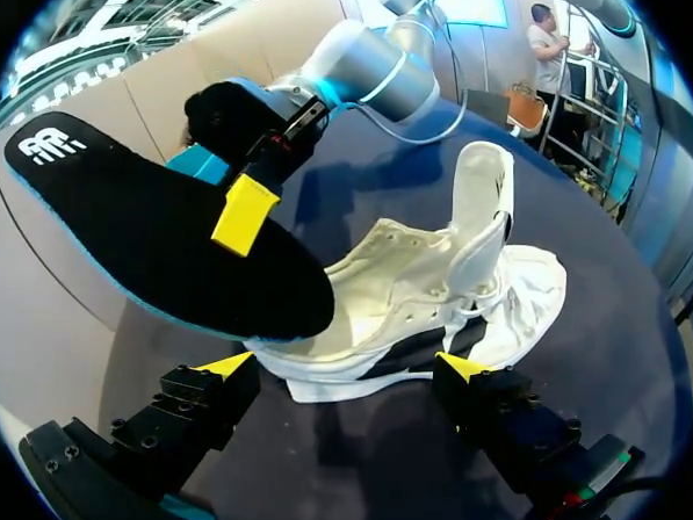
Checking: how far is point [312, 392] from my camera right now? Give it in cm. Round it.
Approx. 19cm.

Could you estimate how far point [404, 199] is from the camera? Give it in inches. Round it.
Approx. 14in.

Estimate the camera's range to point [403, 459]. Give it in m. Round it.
Approx. 0.15m.

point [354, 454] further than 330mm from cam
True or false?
False.

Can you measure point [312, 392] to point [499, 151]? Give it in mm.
Approx. 216mm.

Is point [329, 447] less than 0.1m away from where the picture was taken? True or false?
False.

